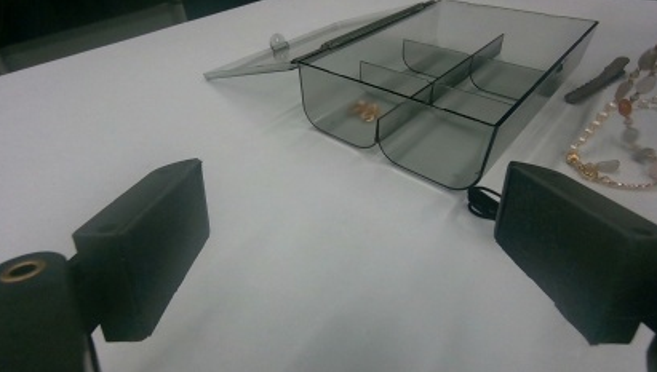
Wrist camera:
**Can you tell if the surface at <510, 227> is more than 0.2 metres away from the camera?**
no

**How far away does the surface at <282, 237> sit from the point where this was shot, in meters? Roughly is fine. Tell me briefly.**
0.16 metres.

**distance camera the surface at <558, 248>
Use meters. Roughly is fine. Tell me briefly.**
Roughly 0.07 metres.

**Based on this photo, what's the distance between the surface at <154, 72> and the surface at <347, 134>, in meters? Roughly is fine. Tell me briefly.**
Roughly 0.22 metres in a straight line.

**How far from the camera would you say the surface at <154, 72> is, in meters? Roughly is fine. Tell me briefly.**
0.32 metres, roughly.

